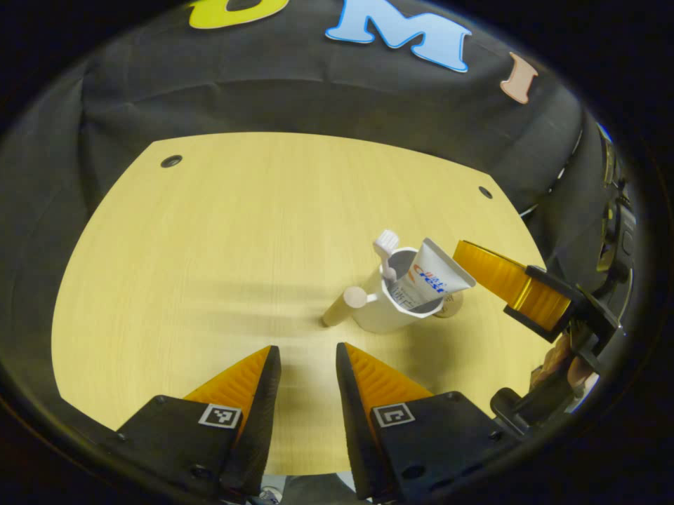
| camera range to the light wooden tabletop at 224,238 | 279 mm |
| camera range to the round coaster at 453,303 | 305 mm |
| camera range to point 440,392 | 224 mm |
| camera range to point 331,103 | 410 mm |
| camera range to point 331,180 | 387 mm |
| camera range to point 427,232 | 374 mm |
